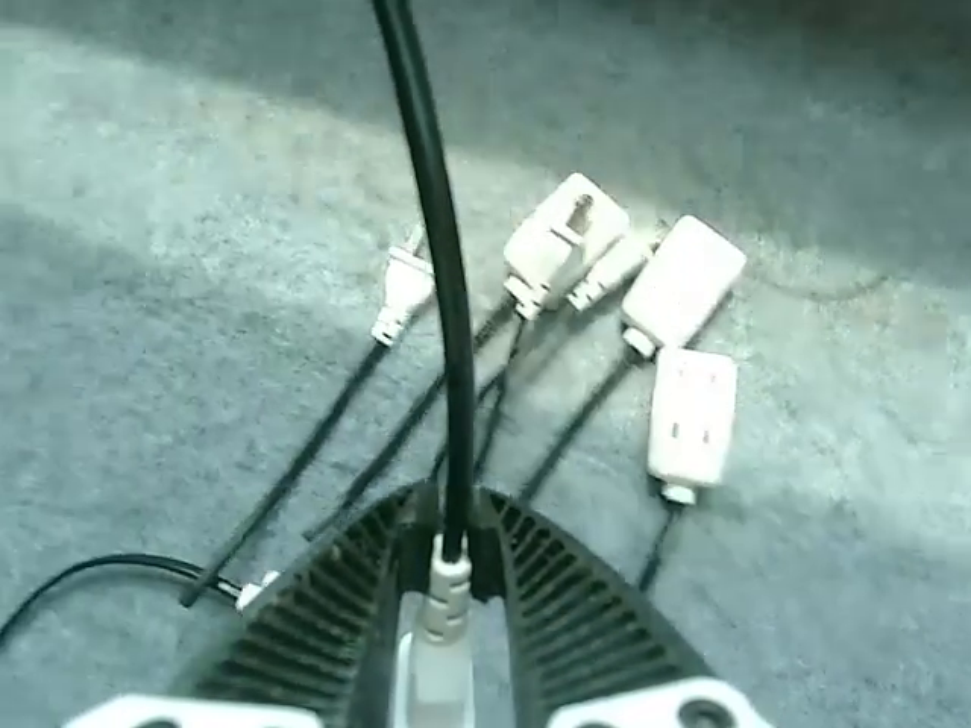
Lengthwise, the white plug seen at (692, 408) comes in at around 2.3 inches.
The depth of the white plug seen at (692, 408) is 10.4 inches.
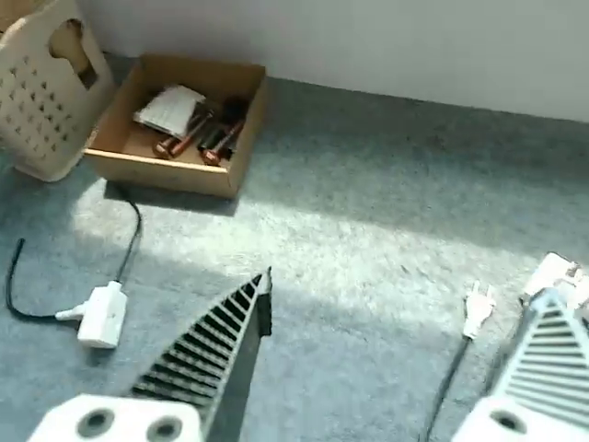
The depth of the brown cardboard box seen at (120, 145) is 18.1 inches.
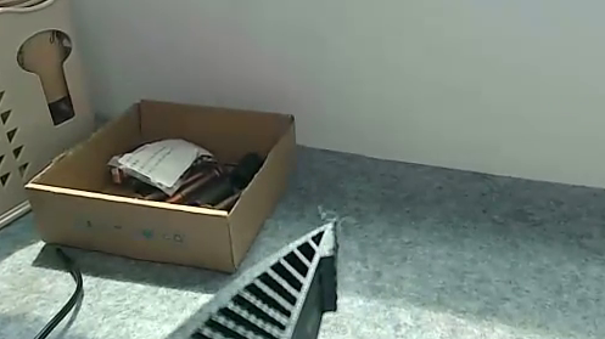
The depth of the cardboard box is 14.7 inches.
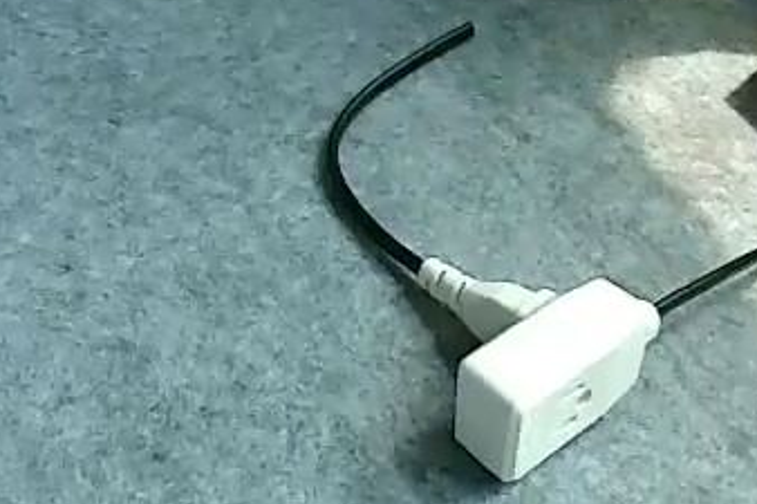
The depth of the white plug seen at (545, 379) is 8.8 inches.
